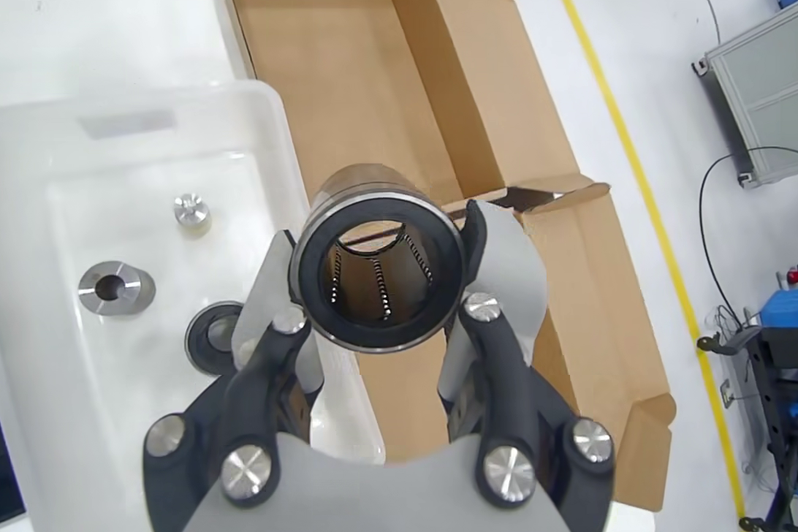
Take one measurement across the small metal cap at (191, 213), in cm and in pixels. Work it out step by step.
Physical size ~ 2.7 cm
Edge pixels: (185, 193), (196, 227)
Size in pixels = sqrt((196 - 185)**2 + (227 - 193)**2) = 36 px
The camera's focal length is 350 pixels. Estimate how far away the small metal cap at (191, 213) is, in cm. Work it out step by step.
Distance from the camera = focal length * physical size / size in pixels = 350 * 2.7 / 36 = 26.3 cm
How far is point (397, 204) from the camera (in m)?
0.097
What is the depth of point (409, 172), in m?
0.402
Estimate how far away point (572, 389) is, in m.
0.351
